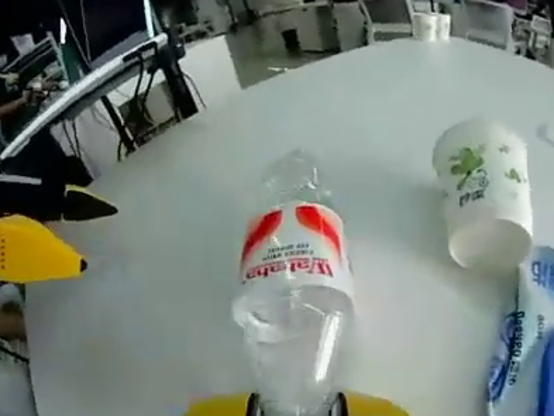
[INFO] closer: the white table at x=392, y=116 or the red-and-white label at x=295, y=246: red-and-white label
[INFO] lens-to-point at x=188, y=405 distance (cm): 13.2
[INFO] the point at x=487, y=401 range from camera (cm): 9.5
